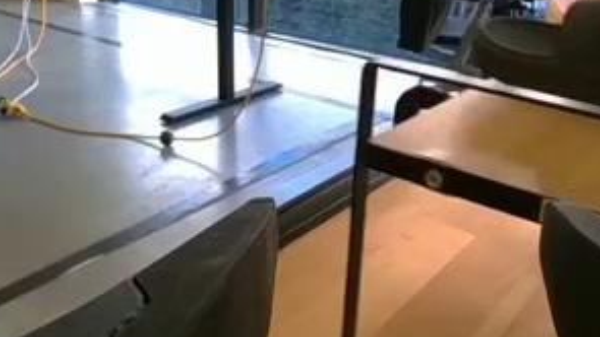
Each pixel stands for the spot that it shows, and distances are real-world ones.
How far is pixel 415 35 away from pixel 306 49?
1312mm

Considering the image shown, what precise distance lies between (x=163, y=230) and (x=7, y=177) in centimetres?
72.2

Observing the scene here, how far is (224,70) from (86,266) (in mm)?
1434

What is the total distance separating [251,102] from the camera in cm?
331.0

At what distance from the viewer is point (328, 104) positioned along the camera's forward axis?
3323 mm

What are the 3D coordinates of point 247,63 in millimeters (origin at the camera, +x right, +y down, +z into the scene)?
(-281, -570, 3567)

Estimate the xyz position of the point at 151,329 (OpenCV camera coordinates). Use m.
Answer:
(-0.014, 0.015, 0.065)

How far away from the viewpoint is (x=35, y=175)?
8.260 ft

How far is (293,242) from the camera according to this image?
47.1cm

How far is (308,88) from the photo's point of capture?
346.5cm

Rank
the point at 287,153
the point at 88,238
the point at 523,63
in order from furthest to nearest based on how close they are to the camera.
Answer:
the point at 287,153, the point at 88,238, the point at 523,63

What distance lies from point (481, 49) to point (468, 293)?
0.17 meters

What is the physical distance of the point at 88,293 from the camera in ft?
6.13

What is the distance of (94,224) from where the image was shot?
86.63 inches

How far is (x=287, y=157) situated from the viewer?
107.45 inches

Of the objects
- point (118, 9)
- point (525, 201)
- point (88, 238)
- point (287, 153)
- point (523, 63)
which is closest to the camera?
point (525, 201)

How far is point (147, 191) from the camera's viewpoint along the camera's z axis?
2.42 meters

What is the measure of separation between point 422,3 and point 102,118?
4.949 ft

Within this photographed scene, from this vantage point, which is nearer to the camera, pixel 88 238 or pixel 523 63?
pixel 523 63

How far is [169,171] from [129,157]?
218mm

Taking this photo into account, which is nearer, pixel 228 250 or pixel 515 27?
pixel 228 250

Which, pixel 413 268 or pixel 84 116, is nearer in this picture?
pixel 413 268

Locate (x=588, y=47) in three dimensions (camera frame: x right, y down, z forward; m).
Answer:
(0.139, -0.058, 0.303)
